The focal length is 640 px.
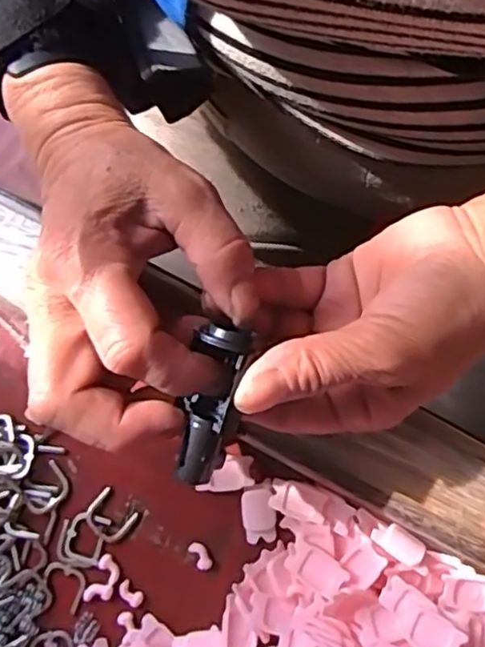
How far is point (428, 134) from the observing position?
26.3cm

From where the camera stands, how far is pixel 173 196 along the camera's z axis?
0.23m

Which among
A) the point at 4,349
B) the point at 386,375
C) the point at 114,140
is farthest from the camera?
the point at 4,349

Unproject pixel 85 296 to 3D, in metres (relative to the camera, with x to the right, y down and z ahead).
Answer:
(-0.049, -0.009, 0.207)

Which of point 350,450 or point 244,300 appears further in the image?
point 350,450

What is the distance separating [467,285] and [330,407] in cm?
6.7

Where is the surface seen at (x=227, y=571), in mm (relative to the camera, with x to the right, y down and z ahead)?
(-5, 101, 275)

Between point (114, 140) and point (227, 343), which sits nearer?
point (227, 343)

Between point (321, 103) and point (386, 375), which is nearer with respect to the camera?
point (386, 375)

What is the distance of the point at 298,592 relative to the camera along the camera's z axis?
259 mm

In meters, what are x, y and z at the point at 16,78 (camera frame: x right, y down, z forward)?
(-0.088, -0.097, 0.255)

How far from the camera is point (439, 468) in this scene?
254mm

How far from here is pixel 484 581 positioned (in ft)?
0.81

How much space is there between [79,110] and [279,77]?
81 millimetres

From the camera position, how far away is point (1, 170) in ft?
2.48

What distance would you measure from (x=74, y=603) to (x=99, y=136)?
18.9 cm

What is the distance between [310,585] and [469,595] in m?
0.06

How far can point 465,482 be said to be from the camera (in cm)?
25.0

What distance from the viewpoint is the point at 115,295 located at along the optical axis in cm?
20.5

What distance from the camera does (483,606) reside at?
24.7cm

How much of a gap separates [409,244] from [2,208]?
18.0 centimetres

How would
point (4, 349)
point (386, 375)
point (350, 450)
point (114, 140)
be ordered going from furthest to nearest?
point (4, 349), point (350, 450), point (114, 140), point (386, 375)

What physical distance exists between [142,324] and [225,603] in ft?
0.44
